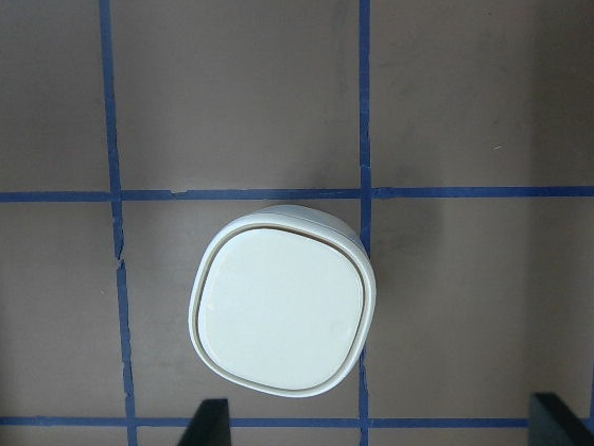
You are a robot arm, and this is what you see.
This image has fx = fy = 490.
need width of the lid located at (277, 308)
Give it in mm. about 124 mm
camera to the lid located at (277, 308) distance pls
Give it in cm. about 35.2 cm
